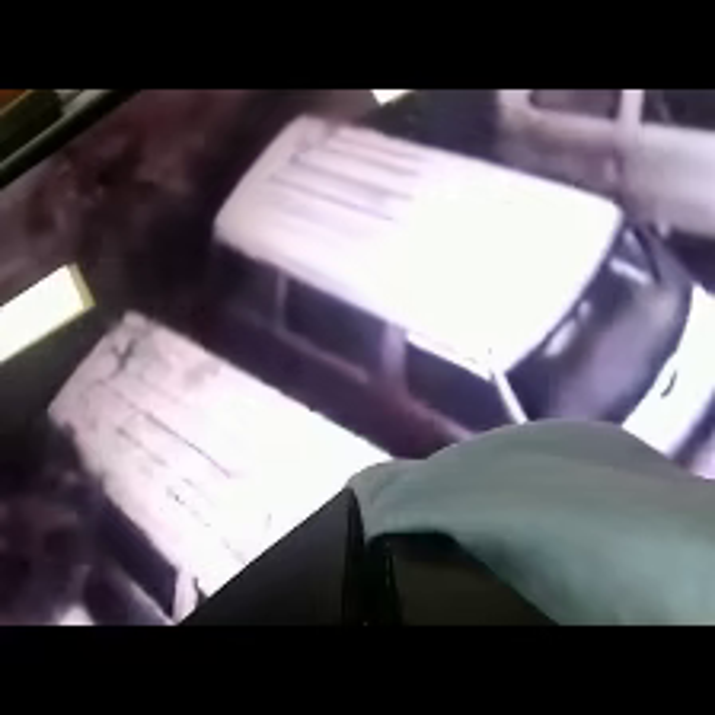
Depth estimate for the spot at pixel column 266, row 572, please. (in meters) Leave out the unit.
0.115
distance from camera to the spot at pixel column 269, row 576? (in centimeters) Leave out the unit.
11.4
